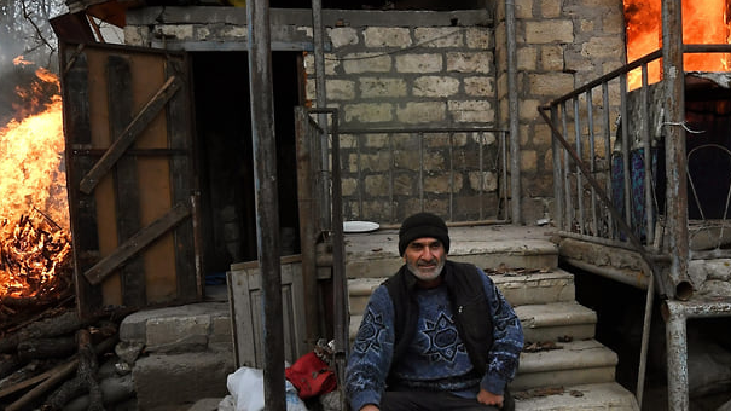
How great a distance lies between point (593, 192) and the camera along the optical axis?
204 inches

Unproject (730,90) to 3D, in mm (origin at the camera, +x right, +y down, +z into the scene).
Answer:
(2575, -824, 4573)

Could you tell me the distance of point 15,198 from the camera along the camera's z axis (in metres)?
12.5

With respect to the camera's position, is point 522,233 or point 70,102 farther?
point 70,102

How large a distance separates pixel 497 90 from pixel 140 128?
13.3 ft

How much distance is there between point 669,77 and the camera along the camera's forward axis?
143 inches

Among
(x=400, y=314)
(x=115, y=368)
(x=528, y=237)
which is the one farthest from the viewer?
(x=115, y=368)

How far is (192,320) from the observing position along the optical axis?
710cm

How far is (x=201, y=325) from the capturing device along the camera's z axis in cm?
709

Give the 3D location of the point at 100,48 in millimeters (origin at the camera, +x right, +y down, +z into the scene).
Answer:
(-2602, -1557, 7630)

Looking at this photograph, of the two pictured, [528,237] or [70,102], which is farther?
[70,102]

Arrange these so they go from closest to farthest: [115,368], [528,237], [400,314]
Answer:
[400,314] < [528,237] < [115,368]

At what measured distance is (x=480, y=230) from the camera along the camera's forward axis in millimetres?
7127

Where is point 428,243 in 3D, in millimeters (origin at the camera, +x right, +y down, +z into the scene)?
(361, 213, 3796)

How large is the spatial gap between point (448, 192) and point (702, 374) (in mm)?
3956

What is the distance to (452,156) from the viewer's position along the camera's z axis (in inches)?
325

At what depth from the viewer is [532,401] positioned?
4.09 m

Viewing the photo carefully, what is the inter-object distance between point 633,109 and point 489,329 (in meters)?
2.09

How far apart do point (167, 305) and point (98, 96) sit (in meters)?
2.26

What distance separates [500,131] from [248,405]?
4.24 metres

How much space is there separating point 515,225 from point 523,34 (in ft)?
7.42

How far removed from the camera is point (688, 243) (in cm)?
371
